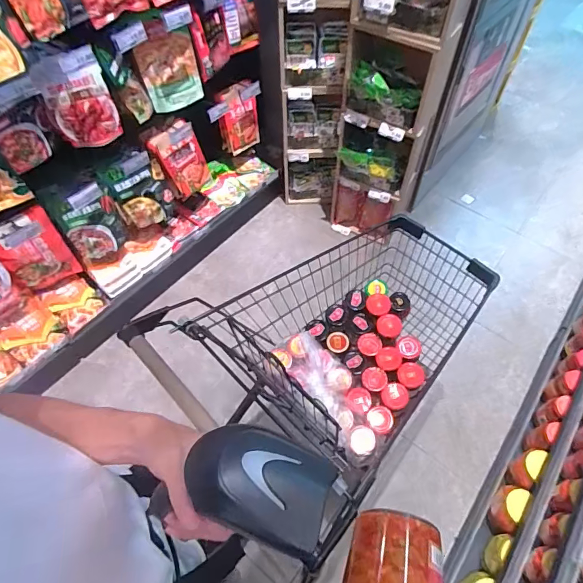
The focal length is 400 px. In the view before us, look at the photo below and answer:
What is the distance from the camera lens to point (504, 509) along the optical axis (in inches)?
42.45

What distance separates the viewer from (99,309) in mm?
1503

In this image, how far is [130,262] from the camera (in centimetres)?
151.9

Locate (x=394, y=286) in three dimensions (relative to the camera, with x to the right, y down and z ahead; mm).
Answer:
(318, -16, 1224)

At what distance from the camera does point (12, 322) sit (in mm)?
1321

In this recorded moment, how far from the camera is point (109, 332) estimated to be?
1562 millimetres

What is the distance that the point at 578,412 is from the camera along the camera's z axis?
42.43 inches

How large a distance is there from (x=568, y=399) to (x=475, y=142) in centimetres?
168.2

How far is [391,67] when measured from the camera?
1.308m

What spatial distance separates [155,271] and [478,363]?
131.5 centimetres

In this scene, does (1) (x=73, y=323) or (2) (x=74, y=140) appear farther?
(1) (x=73, y=323)

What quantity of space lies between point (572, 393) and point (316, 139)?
1345 millimetres

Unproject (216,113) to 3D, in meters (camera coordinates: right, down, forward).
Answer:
(-0.267, -0.647, 1.489)

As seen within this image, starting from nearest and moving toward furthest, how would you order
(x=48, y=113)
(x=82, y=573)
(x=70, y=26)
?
(x=82, y=573)
(x=70, y=26)
(x=48, y=113)

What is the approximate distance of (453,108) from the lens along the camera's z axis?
1.581 metres

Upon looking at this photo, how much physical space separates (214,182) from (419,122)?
0.913 metres

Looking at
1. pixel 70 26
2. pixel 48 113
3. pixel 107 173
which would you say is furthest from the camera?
pixel 107 173

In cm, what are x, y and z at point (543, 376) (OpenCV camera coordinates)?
(88.7, 29.9, 136.8)

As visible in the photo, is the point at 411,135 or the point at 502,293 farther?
the point at 502,293

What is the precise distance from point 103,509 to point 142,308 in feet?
4.449

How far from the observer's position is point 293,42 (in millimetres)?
1494

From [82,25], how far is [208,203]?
0.801m

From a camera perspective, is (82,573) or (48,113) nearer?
(82,573)
